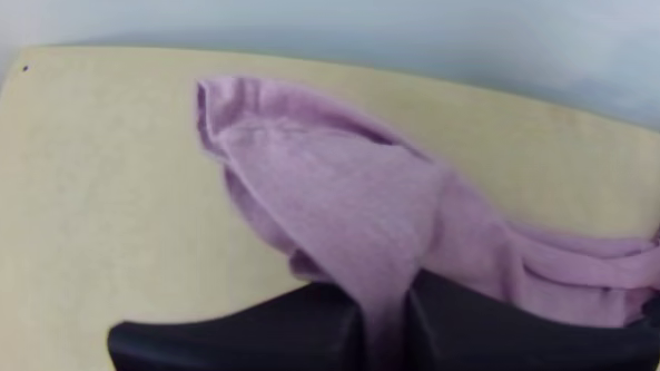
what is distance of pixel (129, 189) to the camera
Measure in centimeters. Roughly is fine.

27 cm.

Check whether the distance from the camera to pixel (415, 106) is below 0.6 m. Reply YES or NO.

YES.

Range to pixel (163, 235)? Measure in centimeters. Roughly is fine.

26 cm.

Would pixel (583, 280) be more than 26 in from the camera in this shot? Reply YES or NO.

NO.

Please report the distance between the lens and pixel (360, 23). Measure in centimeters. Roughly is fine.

31 cm.

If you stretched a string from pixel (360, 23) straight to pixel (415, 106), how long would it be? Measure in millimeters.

88 mm.

